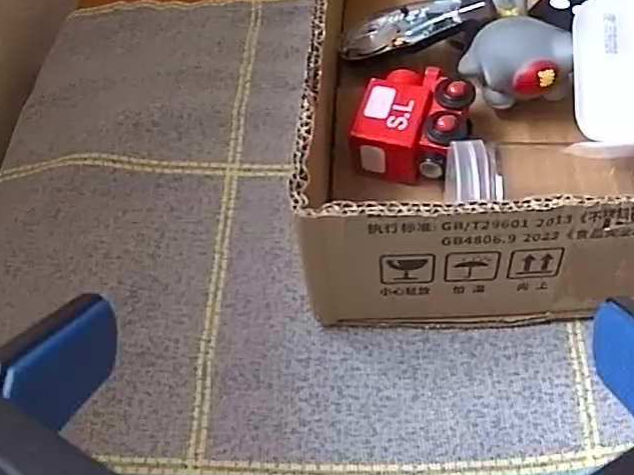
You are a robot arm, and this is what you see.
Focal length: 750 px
Question: Set the gripper width for the red toy train: how wide is it, in mm? No need to be exact.
Answer: 49 millimeters

Question: From where this photo was taken, how far away is the cardboard box, in mm? No need to be exact.
Answer: 259 millimeters

